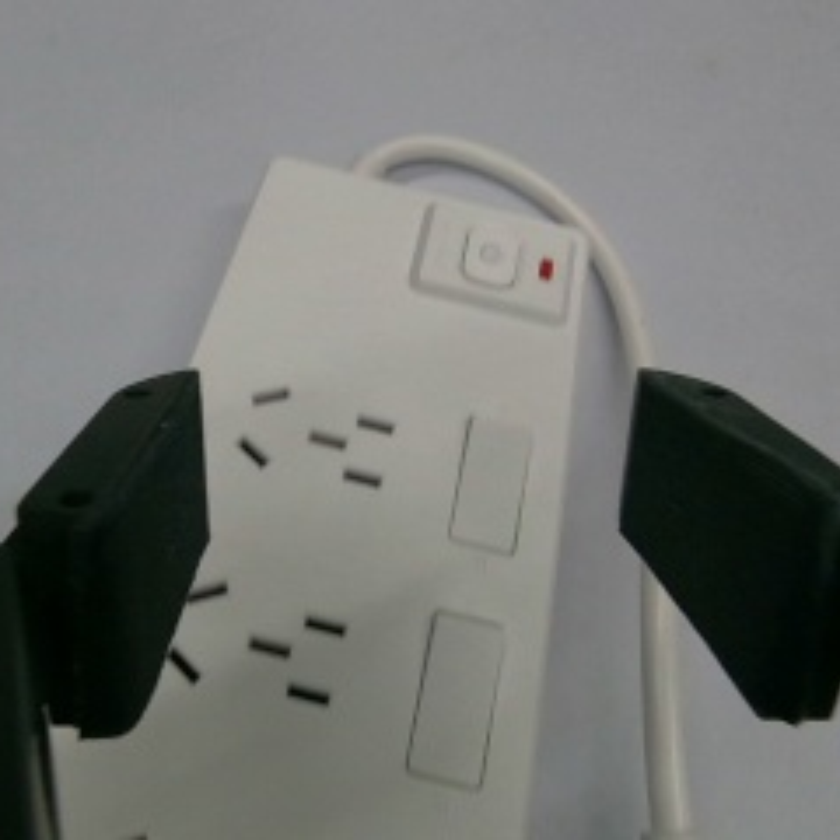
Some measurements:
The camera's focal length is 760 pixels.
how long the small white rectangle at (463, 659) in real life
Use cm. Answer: 2.9 centimetres
